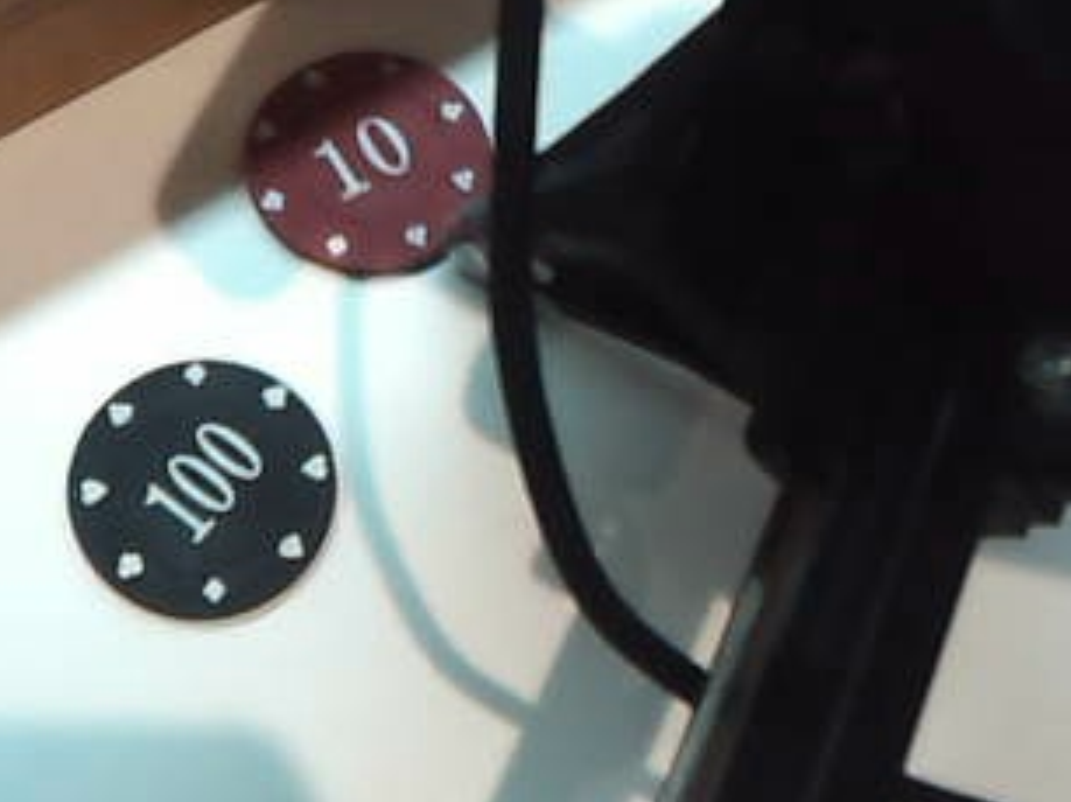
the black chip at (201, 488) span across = 0.04 meters
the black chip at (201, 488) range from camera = 0.23 meters
